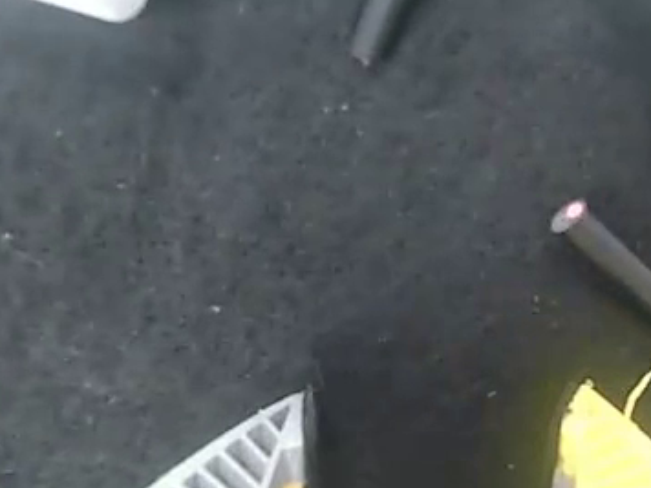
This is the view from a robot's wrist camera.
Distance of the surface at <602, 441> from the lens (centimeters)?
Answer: 10.6 cm
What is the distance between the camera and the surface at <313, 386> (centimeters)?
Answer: 12.1 cm
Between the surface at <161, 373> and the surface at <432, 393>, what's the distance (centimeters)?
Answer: 3.9 cm
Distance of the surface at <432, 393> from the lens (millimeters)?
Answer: 121 mm
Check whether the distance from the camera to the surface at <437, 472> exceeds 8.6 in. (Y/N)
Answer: N
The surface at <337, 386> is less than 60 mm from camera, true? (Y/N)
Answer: N
